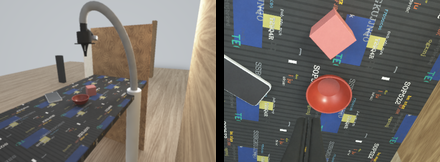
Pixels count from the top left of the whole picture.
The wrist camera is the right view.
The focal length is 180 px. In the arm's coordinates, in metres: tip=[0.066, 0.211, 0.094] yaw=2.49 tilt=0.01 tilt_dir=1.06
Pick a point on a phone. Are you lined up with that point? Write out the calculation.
Phone: at (230, 75)
Where the gripper would land: (318, 34)
Offset right in the picture ≈ -0.183 m
Offset up in the picture ≈ -0.103 m
Picture right, in the arm's axes = (cos(yaw), sin(yaw)) = (cos(2.49), sin(2.49)) = (-0.795, 0.606)
Picture up, in the arm's axes = (-sin(yaw), cos(yaw)) = (-0.606, -0.795)
Move = offset right * picture right + offset up * picture up = -0.183 * (-0.795, 0.606) + (-0.103) * (-0.606, -0.795) = (0.208, -0.029) m
Goal = tip + move = (0.066, 0.211) + (0.208, -0.029) = (0.274, 0.182) m
Length of the move = sqrt(0.208^2 + (-0.029)^2) = 0.210 m
Lined up (within 0.02 m)? 0.210 >= 0.02, so no
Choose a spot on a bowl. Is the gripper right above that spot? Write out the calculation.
Bowl: at (328, 94)
Where the gripper would land: (318, 34)
Offset right in the picture ≈ 0.020 m
Offset up in the picture ≈ -0.151 m
Picture right, in the arm's axes = (cos(yaw), sin(yaw)) = (cos(2.49), sin(2.49)) = (-0.795, 0.606)
Picture up, in the arm's axes = (-sin(yaw), cos(yaw)) = (-0.606, -0.795)
Move = offset right * picture right + offset up * picture up = 0.020 * (-0.795, 0.606) + (-0.151) * (-0.606, -0.795) = (0.076, 0.132) m
Goal = tip + move = (0.066, 0.211) + (0.076, 0.132) = (0.142, 0.343) m
Length of the move = sqrt(0.076^2 + 0.132^2) = 0.152 m
Lined up (within 0.02 m)? 0.152 >= 0.02, so no
